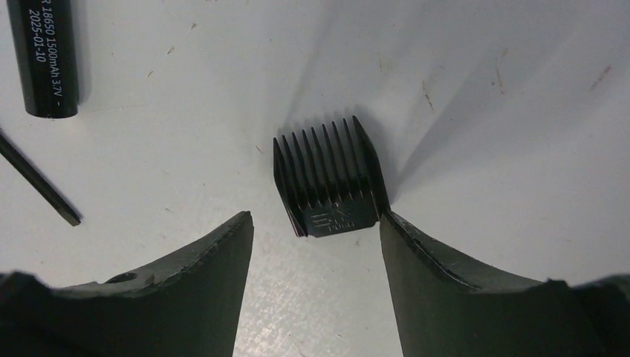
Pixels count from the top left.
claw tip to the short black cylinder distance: 13.5cm
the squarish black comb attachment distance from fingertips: 2.4cm
